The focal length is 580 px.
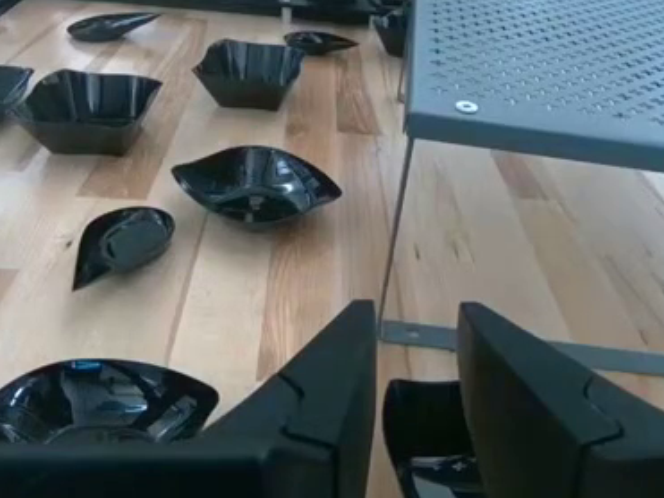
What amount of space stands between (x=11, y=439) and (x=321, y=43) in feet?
1.664

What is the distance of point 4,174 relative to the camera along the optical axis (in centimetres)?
40.4

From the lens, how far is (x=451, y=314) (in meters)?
0.335

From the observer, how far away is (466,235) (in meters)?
0.395

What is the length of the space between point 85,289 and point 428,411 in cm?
19.8

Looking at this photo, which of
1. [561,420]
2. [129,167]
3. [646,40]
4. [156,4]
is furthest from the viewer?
[156,4]

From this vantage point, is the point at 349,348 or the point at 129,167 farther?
the point at 129,167

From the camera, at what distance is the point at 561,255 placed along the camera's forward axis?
1.265 feet

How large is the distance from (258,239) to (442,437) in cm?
17.6

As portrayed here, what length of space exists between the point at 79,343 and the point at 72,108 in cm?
23.1

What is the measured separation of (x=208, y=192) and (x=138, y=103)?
133 millimetres

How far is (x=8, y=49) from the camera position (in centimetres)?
57.6

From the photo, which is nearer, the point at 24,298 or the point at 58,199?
the point at 24,298

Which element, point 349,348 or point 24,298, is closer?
point 349,348

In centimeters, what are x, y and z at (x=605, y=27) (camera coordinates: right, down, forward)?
(16.8, -13.5, 34.0)

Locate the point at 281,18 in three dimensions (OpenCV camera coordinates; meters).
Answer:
(-0.061, -0.285, 0.712)

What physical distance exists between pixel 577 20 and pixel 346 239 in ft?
0.657

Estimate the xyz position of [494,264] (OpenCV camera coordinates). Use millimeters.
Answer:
(106, 10, 373)

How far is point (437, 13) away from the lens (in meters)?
0.331

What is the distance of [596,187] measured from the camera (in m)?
0.458

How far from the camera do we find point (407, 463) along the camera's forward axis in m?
0.251

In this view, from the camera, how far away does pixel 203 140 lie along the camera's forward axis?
1.520ft

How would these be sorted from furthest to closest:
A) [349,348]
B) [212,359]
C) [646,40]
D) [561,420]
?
[646,40]
[212,359]
[349,348]
[561,420]
